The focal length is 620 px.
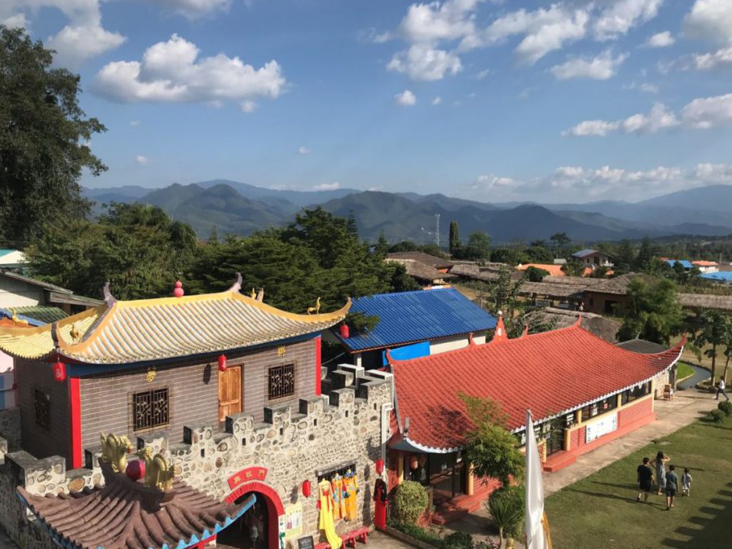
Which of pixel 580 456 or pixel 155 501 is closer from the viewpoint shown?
pixel 155 501

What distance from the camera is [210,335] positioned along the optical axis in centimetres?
1341

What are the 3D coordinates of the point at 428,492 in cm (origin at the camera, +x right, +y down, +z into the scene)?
(156, 548, 1554)

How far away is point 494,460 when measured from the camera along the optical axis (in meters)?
14.3

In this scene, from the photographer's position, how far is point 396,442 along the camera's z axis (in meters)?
15.0

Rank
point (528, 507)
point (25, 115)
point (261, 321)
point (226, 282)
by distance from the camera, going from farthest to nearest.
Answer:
point (25, 115)
point (226, 282)
point (261, 321)
point (528, 507)

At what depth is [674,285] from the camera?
3916 cm

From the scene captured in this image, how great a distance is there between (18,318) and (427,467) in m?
10.6

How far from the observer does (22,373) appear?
12.8 metres

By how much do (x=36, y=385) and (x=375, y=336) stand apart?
47.4 ft

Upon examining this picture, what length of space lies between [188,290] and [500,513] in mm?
15533

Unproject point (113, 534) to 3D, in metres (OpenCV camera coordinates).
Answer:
(-2.53, 2.60, 6.13)

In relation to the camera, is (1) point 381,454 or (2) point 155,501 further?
(1) point 381,454

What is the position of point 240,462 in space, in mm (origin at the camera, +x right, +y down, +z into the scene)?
(-2554, 3823, 12508)

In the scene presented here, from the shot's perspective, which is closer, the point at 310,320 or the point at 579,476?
the point at 310,320

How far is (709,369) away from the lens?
35313 mm

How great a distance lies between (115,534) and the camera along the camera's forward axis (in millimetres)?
6112

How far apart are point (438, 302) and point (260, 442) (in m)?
18.0

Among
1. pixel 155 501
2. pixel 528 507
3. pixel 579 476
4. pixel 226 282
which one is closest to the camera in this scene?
pixel 155 501

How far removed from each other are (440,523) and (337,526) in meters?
2.88

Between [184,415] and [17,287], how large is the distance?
1261 cm

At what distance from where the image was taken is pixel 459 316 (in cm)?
2893

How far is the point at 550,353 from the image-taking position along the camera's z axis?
21215 millimetres
